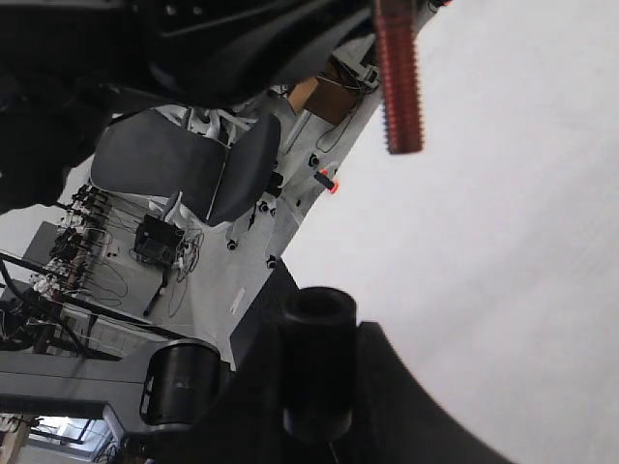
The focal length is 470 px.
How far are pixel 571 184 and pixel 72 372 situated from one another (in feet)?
1.440

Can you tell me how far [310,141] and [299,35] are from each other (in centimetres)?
268.1

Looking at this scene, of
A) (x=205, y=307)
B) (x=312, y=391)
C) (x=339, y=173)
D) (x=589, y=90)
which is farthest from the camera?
(x=205, y=307)

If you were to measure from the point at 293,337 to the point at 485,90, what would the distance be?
463 millimetres

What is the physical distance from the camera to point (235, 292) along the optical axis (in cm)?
275.0

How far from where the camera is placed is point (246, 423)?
0.246 feet

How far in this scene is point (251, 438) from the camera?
7.1 cm

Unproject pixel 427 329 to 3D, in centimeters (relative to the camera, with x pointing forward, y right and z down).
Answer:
(41.9, 9.7, 10.3)

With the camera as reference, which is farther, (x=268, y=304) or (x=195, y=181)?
(x=195, y=181)

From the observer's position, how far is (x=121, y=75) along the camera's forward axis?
0.390ft

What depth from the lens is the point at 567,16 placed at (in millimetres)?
447

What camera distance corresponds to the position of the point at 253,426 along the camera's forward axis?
0.243ft

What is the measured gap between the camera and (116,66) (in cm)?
11.7

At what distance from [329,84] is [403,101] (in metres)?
2.357

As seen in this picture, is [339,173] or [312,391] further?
[339,173]

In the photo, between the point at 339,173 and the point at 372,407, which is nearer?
the point at 372,407

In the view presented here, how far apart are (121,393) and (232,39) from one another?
40.4cm

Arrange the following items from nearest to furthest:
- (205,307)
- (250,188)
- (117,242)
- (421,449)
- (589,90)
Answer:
(421,449)
(589,90)
(250,188)
(205,307)
(117,242)

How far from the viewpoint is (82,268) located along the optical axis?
11.856 feet

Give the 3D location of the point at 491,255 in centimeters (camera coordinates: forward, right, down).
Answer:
(39.6, 14.6, 3.7)

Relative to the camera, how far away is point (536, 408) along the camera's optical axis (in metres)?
0.312

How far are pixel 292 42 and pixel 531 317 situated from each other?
1.005 feet

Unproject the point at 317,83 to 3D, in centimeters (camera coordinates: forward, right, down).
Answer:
(234.7, 1.0, -62.9)
